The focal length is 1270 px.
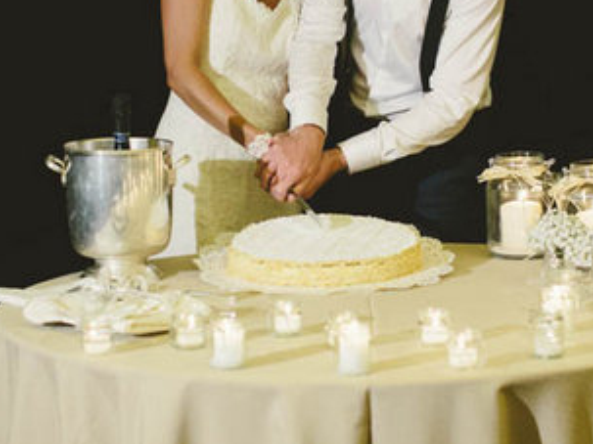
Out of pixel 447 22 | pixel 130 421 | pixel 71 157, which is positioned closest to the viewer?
pixel 130 421

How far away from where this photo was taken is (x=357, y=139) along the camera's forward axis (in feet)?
9.67

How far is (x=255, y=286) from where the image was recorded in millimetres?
2285

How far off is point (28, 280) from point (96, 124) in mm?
714

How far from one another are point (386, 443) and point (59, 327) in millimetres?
615

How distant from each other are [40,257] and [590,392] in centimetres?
279

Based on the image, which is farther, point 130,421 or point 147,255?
point 147,255

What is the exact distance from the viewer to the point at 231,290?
228cm

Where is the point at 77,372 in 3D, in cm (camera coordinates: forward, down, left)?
(187, 22, 32)

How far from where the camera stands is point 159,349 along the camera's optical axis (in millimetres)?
1924

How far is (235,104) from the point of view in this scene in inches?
126

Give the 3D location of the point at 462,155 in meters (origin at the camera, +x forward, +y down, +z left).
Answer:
(3.17, -0.17, -0.42)

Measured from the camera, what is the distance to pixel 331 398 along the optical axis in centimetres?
172

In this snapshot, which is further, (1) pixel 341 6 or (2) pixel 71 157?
(1) pixel 341 6

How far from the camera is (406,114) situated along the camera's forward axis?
3.01 meters

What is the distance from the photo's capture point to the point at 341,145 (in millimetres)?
2936

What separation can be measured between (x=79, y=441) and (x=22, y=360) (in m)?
0.19

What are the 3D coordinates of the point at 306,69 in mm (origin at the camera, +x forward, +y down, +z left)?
(3098, -374, -24)

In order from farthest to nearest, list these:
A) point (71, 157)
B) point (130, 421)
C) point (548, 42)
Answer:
point (548, 42)
point (71, 157)
point (130, 421)

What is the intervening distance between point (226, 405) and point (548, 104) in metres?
2.24

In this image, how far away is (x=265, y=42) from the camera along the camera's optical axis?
3.15 metres

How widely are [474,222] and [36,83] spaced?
1497mm

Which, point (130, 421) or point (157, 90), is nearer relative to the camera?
point (130, 421)
